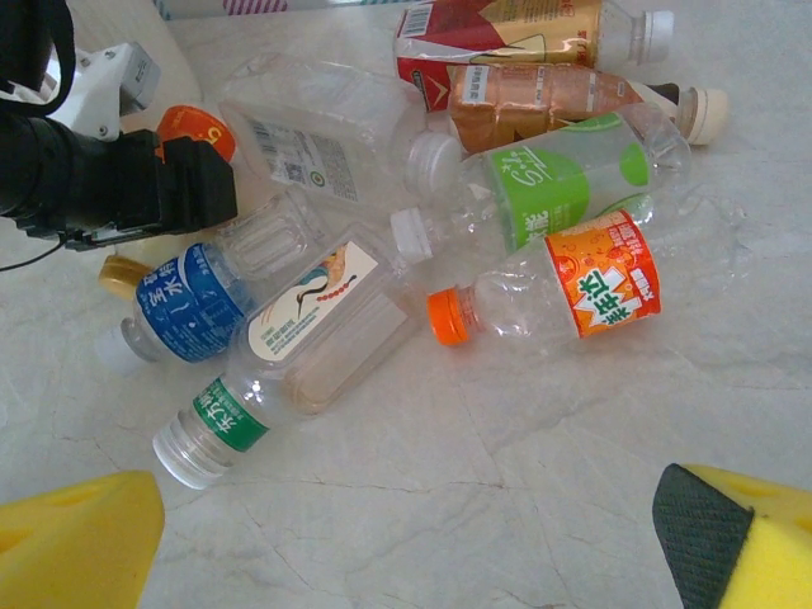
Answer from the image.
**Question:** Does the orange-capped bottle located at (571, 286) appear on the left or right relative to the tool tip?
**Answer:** It's right for the orange-capped bottle located at (571, 286).

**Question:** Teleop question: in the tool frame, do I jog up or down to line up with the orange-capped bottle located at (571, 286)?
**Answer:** In gripper coordinates, pointing straight at the orange-capped bottle located at (571, 286) requires the gripper to move down.

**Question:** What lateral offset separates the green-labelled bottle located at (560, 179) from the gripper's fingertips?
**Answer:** Just about 3.2 inches to the right.

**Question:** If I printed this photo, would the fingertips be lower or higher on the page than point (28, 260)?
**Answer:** The fingertips are lower in the photo.

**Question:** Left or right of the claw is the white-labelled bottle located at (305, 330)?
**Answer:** Left, no doubt.

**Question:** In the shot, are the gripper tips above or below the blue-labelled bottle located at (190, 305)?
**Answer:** In the shot, the gripper tips are below the blue-labelled bottle located at (190, 305).

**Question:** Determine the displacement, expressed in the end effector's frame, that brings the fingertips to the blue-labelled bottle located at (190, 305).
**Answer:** Using the gripper's own axes, the move from the fingertips to the blue-labelled bottle located at (190, 305) is 4.8 inches to the left, 2.0 inches down and 7.3 inches forward.

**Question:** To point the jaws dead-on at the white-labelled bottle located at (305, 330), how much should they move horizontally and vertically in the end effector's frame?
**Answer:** Shift 2.0 inches to the left and 2.0 inches down.

